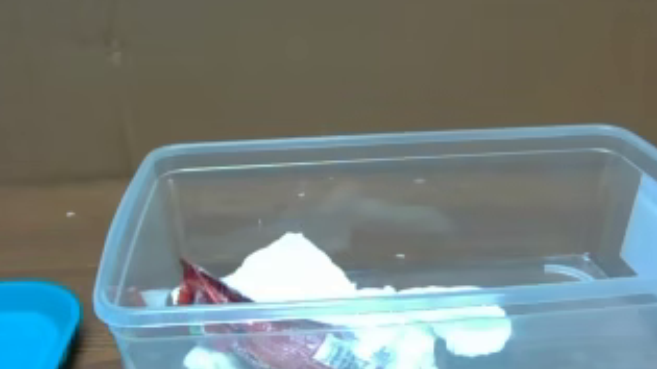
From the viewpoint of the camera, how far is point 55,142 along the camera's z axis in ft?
2.051

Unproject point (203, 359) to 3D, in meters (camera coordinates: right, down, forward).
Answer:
(-0.054, 0.076, 0.292)

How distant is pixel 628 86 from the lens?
0.619 meters

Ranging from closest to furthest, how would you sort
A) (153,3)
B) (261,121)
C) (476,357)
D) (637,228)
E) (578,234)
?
(476,357)
(637,228)
(578,234)
(153,3)
(261,121)

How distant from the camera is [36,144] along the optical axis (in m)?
0.626

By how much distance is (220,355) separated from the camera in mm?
292

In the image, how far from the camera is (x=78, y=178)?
2.106 ft

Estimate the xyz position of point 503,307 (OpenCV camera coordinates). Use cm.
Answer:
(7.5, 5.3, 29.0)

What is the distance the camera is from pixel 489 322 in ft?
0.973

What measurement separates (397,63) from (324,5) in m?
0.083

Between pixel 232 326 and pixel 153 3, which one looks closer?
pixel 232 326

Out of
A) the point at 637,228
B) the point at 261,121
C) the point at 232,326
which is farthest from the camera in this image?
the point at 261,121

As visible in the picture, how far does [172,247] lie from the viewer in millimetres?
435

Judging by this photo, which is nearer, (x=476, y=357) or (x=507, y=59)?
(x=476, y=357)

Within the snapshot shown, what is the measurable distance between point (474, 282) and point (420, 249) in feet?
0.145

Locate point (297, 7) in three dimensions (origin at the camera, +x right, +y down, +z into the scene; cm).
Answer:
(-2.6, -15.1, 57.8)

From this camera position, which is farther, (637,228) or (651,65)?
(651,65)

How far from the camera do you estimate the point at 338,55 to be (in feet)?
1.959

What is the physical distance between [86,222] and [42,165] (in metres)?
0.111

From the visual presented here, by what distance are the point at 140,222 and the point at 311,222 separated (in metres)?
0.133

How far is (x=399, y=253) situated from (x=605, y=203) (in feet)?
0.479

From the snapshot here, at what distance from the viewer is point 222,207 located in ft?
1.465

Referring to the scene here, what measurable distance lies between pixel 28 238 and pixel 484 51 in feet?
1.364
